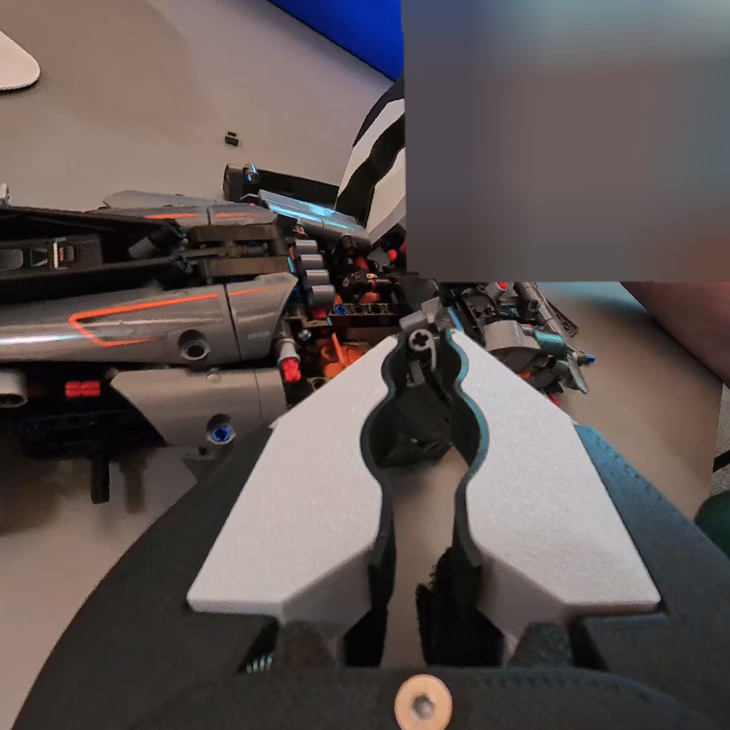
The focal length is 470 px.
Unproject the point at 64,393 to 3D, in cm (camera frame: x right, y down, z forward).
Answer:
(-8.6, 0.9, 14.9)

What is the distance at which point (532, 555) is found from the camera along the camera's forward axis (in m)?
0.065

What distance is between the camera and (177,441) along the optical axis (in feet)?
0.467

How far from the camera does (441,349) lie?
0.418 feet

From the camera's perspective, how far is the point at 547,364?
22.1 centimetres

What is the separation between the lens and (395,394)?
5.01 inches

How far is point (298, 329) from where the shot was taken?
169mm

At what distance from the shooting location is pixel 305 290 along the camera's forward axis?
6.89 inches

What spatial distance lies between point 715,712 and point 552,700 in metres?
0.019

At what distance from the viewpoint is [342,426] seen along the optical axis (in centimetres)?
9.5

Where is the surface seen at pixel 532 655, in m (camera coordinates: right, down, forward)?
(0.021, 0.035, 0.053)

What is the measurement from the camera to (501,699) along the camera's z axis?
4.7 cm

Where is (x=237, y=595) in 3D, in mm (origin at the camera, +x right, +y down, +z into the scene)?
(-17, 32, 66)
